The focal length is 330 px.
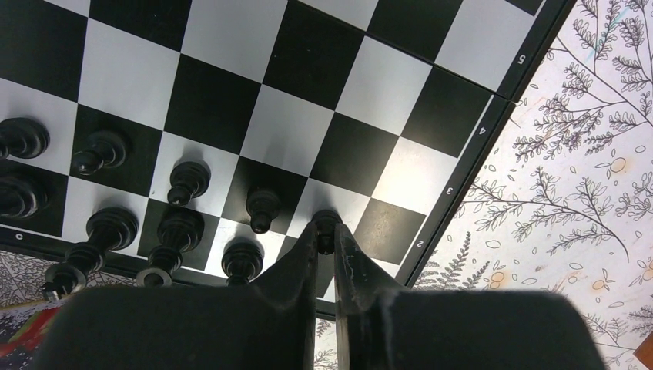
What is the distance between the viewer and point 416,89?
14.1 cm

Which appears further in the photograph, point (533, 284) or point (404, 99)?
point (533, 284)

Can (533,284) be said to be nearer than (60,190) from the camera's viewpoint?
No

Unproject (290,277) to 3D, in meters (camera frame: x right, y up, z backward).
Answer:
(-0.010, -0.022, -0.084)

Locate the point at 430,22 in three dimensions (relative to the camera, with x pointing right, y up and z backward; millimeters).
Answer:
(40, 66, -132)

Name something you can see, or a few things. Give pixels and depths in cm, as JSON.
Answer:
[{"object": "board", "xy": [308, 46], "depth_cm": 12.9}]

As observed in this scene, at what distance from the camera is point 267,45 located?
0.127 metres

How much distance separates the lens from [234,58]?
0.128m

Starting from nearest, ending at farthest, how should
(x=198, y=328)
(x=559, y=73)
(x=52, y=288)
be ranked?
(x=198, y=328) → (x=52, y=288) → (x=559, y=73)

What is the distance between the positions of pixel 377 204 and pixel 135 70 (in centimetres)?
11.6

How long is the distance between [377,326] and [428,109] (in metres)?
0.129

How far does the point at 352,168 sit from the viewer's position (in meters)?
0.152

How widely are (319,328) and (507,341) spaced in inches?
2.28

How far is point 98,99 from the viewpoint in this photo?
0.417 feet

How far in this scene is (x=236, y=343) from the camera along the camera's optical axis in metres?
0.030

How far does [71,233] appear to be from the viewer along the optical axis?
0.147 meters

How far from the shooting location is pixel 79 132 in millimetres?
131

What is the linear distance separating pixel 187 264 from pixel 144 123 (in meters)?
0.069
